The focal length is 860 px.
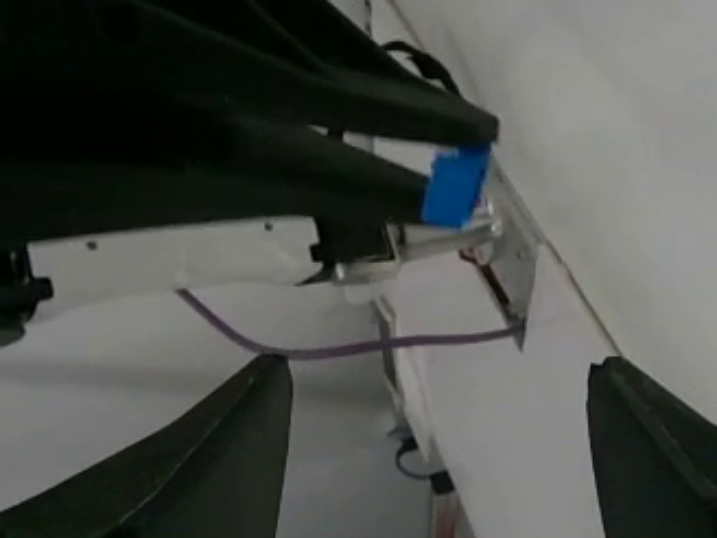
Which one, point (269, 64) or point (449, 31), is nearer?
point (269, 64)

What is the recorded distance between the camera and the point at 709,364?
0.436m

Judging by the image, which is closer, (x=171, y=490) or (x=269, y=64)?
(x=171, y=490)

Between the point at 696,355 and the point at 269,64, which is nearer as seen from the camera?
the point at 269,64

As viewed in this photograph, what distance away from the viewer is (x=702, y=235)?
415mm

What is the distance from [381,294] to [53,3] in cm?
101.9

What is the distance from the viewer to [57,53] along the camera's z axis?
0.173 metres

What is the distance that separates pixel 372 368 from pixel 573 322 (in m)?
0.855

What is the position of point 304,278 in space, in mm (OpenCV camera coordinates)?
(-37, 7, 630)

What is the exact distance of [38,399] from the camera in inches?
48.52

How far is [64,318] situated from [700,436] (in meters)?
1.124

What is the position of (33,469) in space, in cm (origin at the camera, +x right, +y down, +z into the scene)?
(-47.2, 29.3, 132.5)

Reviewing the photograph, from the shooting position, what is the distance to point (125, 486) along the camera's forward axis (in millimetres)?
91

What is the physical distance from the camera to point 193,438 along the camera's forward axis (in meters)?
0.105

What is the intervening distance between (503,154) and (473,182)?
48.0 cm

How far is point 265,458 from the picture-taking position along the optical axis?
129mm

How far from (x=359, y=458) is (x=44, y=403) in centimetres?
55.9

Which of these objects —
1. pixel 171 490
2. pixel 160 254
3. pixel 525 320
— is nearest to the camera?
pixel 171 490

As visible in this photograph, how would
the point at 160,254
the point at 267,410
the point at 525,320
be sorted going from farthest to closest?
the point at 525,320 > the point at 160,254 > the point at 267,410

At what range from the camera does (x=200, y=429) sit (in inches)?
4.31

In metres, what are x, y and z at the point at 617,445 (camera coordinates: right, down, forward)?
(0.038, 0.025, 0.122)

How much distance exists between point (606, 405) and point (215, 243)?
1.562ft

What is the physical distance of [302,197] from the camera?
0.197 meters
